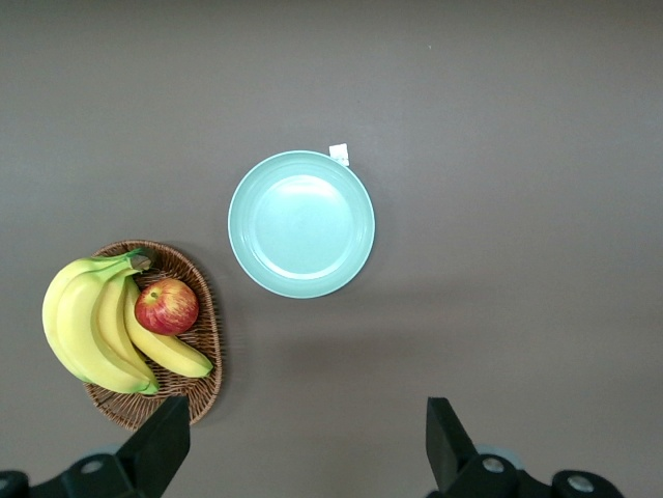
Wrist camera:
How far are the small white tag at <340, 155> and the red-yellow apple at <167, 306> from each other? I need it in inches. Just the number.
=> 11.9
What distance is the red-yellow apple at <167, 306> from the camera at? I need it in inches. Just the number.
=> 20.2
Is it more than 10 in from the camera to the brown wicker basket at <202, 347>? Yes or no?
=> Yes
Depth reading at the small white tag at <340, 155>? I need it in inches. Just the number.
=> 21.7
